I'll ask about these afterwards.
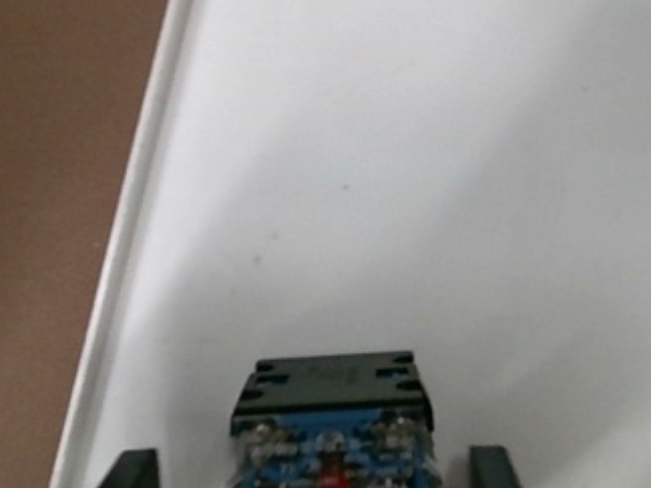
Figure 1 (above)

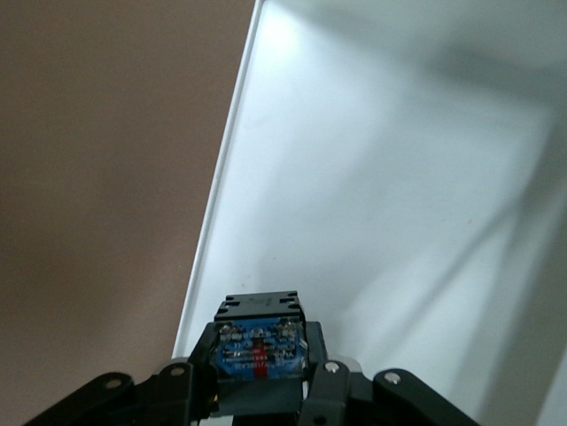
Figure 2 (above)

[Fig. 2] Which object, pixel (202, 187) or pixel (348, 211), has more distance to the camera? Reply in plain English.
Pixel (202, 187) is the farther one.

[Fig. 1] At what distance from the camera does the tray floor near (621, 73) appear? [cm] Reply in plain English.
Somewhere near 15.0 centimetres.

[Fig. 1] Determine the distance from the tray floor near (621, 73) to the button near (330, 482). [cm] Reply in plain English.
9.6 centimetres

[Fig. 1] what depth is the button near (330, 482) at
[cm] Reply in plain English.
The depth is 13.8 centimetres.

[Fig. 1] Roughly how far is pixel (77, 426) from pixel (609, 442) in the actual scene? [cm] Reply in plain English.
roughly 11.4 centimetres

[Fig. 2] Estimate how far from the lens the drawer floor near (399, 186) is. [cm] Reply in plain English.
It's 18.3 centimetres away.

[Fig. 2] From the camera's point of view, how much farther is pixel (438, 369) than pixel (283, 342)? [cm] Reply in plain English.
About 7.7 centimetres further away.

